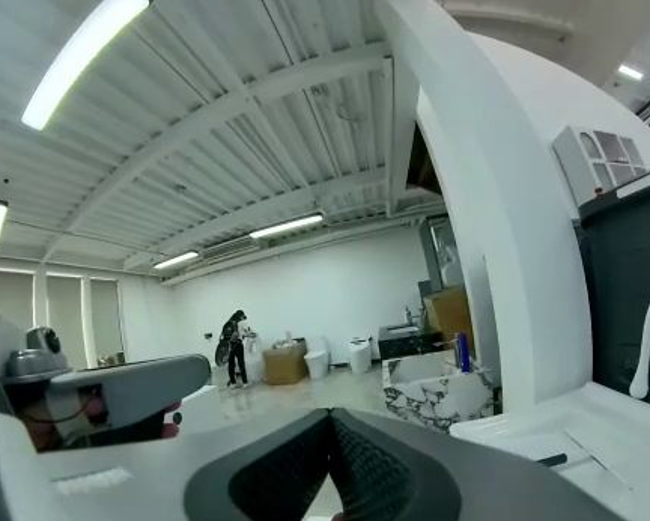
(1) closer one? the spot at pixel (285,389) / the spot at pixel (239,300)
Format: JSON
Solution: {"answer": "spot at pixel (285,389)"}
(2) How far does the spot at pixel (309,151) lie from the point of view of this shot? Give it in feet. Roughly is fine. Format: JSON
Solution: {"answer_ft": 8}
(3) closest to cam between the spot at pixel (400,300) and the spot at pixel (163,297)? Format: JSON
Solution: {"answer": "spot at pixel (400,300)"}
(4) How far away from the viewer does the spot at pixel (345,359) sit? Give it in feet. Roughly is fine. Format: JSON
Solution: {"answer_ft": 13}
